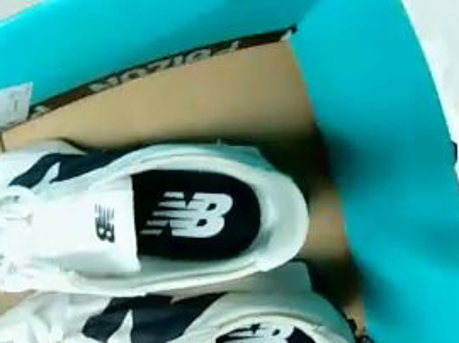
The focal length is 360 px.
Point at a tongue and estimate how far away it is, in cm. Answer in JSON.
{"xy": [85, 231], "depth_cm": 19.2}
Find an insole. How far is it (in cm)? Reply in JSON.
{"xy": [191, 214], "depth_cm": 23.7}
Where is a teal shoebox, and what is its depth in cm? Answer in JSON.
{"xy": [308, 14], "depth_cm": 20.2}
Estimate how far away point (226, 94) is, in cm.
26.7
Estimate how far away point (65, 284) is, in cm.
19.0
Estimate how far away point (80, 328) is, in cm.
22.5
